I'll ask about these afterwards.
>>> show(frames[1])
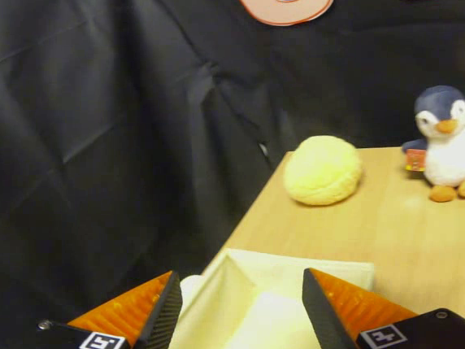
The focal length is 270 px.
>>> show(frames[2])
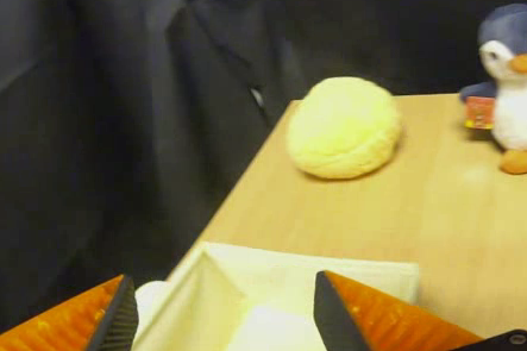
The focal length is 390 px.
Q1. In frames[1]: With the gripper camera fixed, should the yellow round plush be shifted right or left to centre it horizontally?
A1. Left

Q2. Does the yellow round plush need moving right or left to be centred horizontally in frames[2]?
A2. Left

